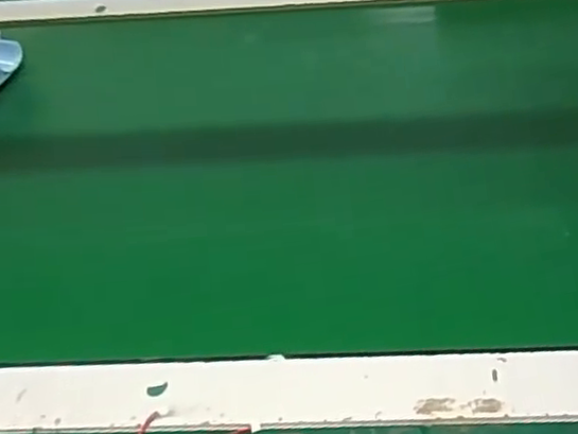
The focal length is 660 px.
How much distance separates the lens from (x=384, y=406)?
0.406 m

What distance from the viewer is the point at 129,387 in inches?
18.36

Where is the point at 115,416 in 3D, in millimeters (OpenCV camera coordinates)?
(-95, 117, 454)

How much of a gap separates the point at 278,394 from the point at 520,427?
148mm

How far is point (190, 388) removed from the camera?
453 mm

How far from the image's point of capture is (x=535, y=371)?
39.0 centimetres

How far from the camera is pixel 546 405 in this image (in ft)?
1.238

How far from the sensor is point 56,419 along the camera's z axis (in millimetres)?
465

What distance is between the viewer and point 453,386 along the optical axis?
399 millimetres

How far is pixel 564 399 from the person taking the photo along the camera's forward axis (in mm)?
376

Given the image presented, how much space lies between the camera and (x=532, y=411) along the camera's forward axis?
37.9 cm

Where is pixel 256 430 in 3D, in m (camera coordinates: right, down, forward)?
(-0.012, 0.124, 0.423)

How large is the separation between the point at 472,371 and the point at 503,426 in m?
0.036

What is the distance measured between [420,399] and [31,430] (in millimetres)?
236

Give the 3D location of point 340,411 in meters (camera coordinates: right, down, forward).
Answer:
(0.037, 0.114, 0.414)
